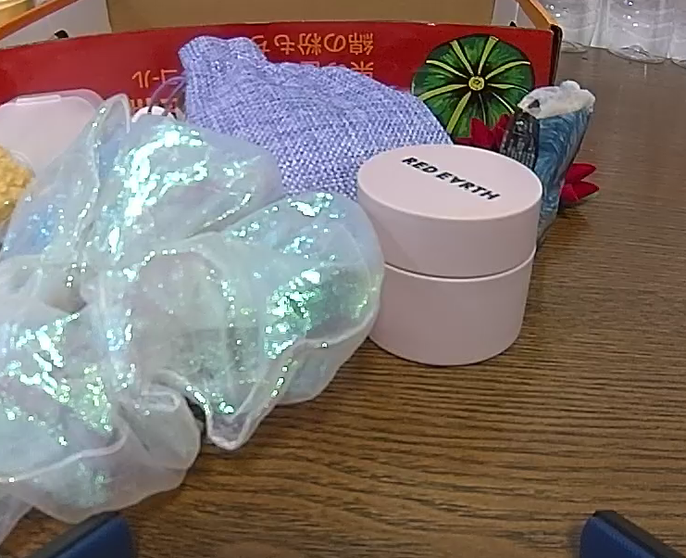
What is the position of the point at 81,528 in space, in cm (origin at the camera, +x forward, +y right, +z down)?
(11.3, -4.8, 4.4)

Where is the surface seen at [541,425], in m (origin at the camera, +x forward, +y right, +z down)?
(0.181, 0.055, 0.040)

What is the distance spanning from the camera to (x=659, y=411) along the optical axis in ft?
0.607

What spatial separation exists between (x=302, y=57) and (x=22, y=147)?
137 millimetres

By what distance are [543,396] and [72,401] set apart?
0.421 feet

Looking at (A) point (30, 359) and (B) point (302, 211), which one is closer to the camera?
(A) point (30, 359)

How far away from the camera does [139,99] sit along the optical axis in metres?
0.339

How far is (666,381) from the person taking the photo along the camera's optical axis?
0.196m

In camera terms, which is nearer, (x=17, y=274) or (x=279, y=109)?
(x=17, y=274)

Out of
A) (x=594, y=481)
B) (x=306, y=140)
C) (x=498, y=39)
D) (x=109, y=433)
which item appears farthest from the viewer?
(x=498, y=39)

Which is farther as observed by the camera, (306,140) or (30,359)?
(306,140)

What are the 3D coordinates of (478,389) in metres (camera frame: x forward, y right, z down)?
(0.195, 0.039, 0.032)

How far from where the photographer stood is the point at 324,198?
0.592 ft

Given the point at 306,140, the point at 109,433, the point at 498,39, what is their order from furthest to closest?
the point at 498,39 > the point at 306,140 > the point at 109,433

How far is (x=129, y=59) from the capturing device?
1.075 feet

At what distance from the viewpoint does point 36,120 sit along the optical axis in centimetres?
31.0

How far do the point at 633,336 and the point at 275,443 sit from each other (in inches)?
4.87

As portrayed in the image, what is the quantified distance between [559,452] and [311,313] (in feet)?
0.255

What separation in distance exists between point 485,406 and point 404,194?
6.3cm

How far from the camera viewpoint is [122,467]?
0.456 ft

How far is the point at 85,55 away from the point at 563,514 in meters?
0.308

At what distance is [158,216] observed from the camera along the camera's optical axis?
171 mm

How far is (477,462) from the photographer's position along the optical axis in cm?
17.1
